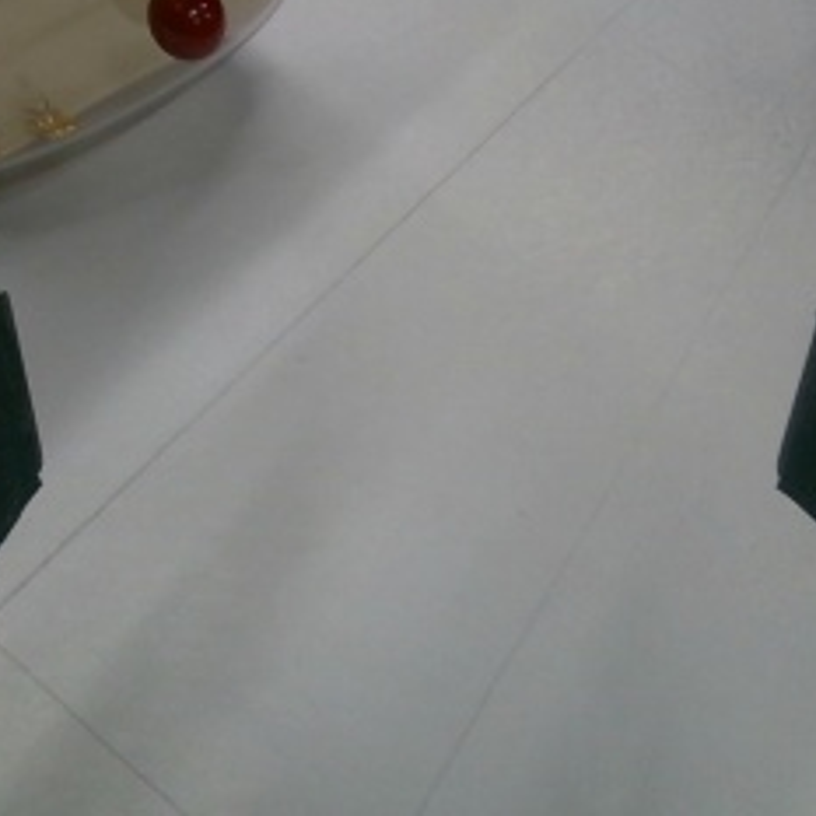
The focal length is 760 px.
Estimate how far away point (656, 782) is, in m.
0.166
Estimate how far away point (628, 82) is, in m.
0.284
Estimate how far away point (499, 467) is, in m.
0.195
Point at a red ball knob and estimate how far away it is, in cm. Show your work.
Location: (183, 12)
Endpoints: (148, 17), (222, 17)
Size in the image = 222 - 148 = 74 px
True size ≈ 1.6 cm
Distance = focal length × true size / size in the image = 760 × 1.6 / 74 = 16.4 cm
